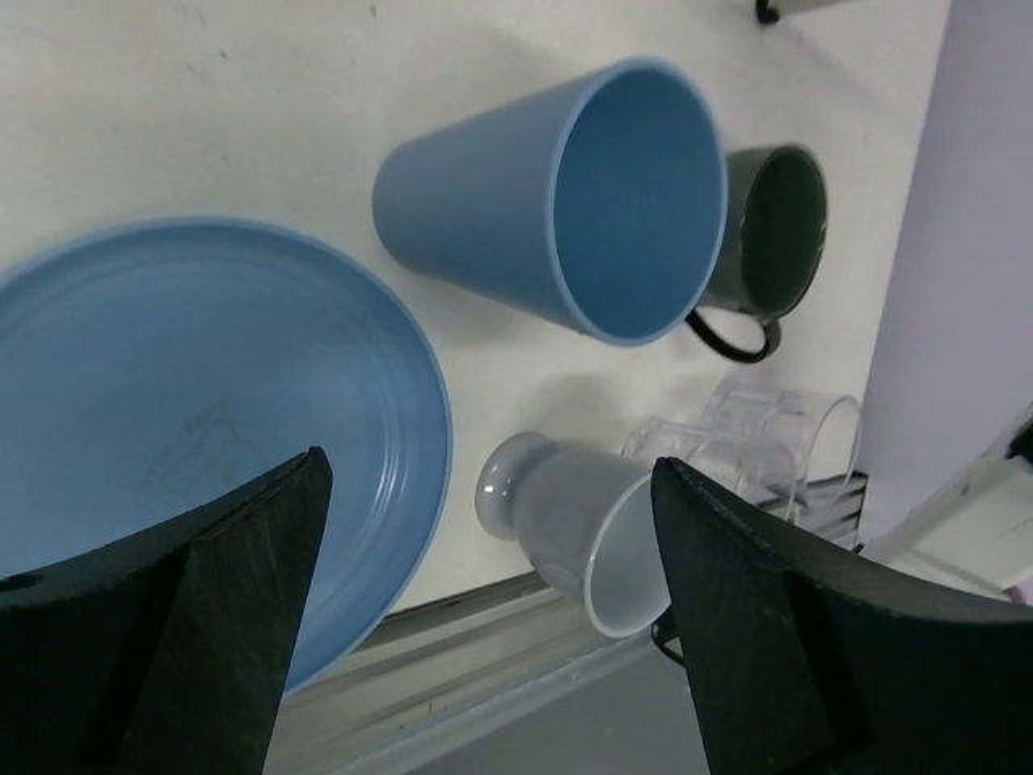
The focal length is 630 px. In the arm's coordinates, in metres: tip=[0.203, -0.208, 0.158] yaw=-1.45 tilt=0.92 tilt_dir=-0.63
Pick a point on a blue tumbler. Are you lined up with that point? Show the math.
Blue tumbler: pixel (572, 202)
Where the gripper would land if it went straight down: (262, 364)
Offset right in the image ≈ 0.113 m
Offset up in the image ≈ 0.065 m
Image right, in the arm's axes = (cos(yaw), sin(yaw)) = (cos(-1.45), sin(-1.45)) = (0.121, -0.993)
Image up, in the arm's axes = (-sin(yaw), cos(yaw)) = (0.993, 0.121)
Move = offset right × image right + offset up × image up = 0.113 × (0.121, -0.993) + 0.065 × (0.993, 0.121) = (0.078, -0.104) m
Goal = tip + move = (0.203, -0.208) + (0.078, -0.104) = (0.281, -0.312) m
Length of the move = √(0.078² + (-0.104)²) = 0.130 m
Lined up (within 0.02 m)? 0.130 ≥ 0.02, so no
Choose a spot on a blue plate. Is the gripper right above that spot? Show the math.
Blue plate: pixel (181, 356)
Where the gripper would land if it went straight down: (262, 364)
Offset right in the image ≈ -0.029 m
Offset up in the image ≈ 0.008 m
Image right, in the arm's axes = (cos(yaw), sin(yaw)) = (cos(-1.45), sin(-1.45)) = (0.121, -0.993)
Image up, in the arm's axes = (-sin(yaw), cos(yaw)) = (0.993, 0.121)
Move = offset right × image right + offset up × image up = -0.029 × (0.121, -0.993) + 0.008 × (0.993, 0.121) = (0.004, 0.030) m
Goal = tip + move = (0.203, -0.208) + (0.004, 0.030) = (0.207, -0.178) m
Length of the move = √(0.004² + 0.030²) = 0.030 m
Lined up (within 0.02 m)? 0.030 ≥ 0.02, so no
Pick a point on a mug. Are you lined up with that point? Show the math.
Mug: pixel (772, 246)
Where the gripper would land if it went straight down: (262, 364)
Offset right in the image ≈ 0.279 m
Offset up in the image ≈ 0.046 m
Image right, in the arm's axes = (cos(yaw), sin(yaw)) = (cos(-1.45), sin(-1.45)) = (0.121, -0.993)
Image up, in the arm's axes = (-sin(yaw), cos(yaw)) = (0.993, 0.121)
Move = offset right × image right + offset up × image up = 0.279 × (0.121, -0.993) + 0.046 × (0.993, 0.121) = (0.079, -0.271) m
Goal = tip + move = (0.203, -0.208) + (0.079, -0.271) = (0.282, -0.479) m
Length of the move = √(0.079² + (-0.271)²) = 0.282 m
Lined up (within 0.02 m)? 0.282 ≥ 0.02, so no
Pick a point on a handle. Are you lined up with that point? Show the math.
Handle: pixel (772, 331)
Where the gripper would land if it went straight down: (262, 364)
Offset right in the image ≈ 0.264 m
Offset up in the image ≈ -0.002 m
Image right, in the arm's axes = (cos(yaw), sin(yaw)) = (cos(-1.45), sin(-1.45)) = (0.121, -0.993)
Image up, in the arm's axes = (-sin(yaw), cos(yaw)) = (0.993, 0.121)
Move = offset right × image right + offset up × image up = 0.264 × (0.121, -0.993) + (-0.002) × (0.993, 0.121) = (0.030, -0.262) m
Goal = tip + move = (0.203, -0.208) + (0.030, -0.262) = (0.233, -0.470) m
Length of the move = √(0.030² + (-0.262)²) = 0.264 m
Lined up (within 0.02 m)? 0.264 ≥ 0.02, so no
